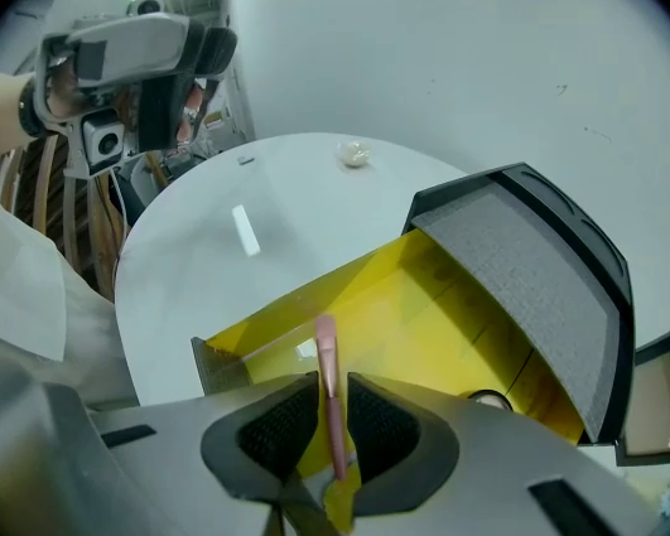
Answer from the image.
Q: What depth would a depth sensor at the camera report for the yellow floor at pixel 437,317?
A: Roughly 139 millimetres
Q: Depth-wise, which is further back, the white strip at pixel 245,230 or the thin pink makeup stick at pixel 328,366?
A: The white strip
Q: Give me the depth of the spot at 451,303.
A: Roughly 145 millimetres
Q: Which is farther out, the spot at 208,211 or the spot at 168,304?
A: The spot at 208,211
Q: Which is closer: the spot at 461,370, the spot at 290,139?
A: The spot at 461,370
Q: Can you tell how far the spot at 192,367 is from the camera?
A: Roughly 123 millimetres
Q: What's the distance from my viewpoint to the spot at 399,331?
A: Roughly 134 millimetres
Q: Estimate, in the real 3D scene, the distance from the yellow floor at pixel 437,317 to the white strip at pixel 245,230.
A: Roughly 221 millimetres
